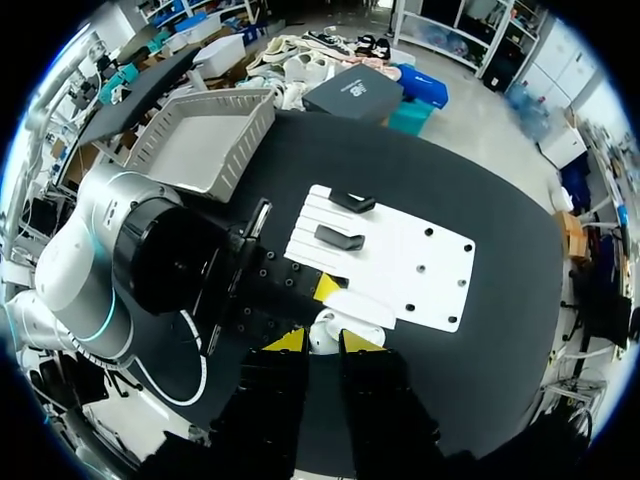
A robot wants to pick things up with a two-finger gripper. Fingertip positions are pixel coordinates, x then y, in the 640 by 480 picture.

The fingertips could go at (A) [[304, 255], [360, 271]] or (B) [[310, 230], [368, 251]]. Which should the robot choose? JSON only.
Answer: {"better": "B", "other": "misses"}

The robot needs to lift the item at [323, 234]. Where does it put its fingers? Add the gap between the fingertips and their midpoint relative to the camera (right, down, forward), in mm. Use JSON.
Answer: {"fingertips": [[334, 255], [342, 228]], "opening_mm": 42, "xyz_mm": [20, -14, 302]}

